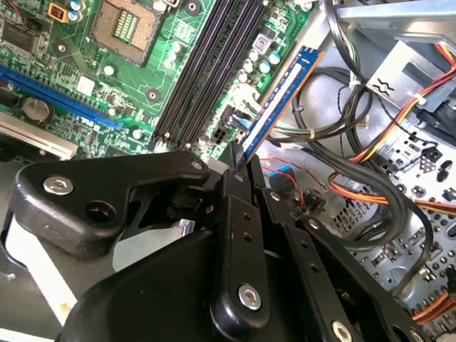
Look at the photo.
What's the depth to the ram located at (281, 100)?
146 mm
Estimate the actual length of the ram located at (281, 100).
63 mm
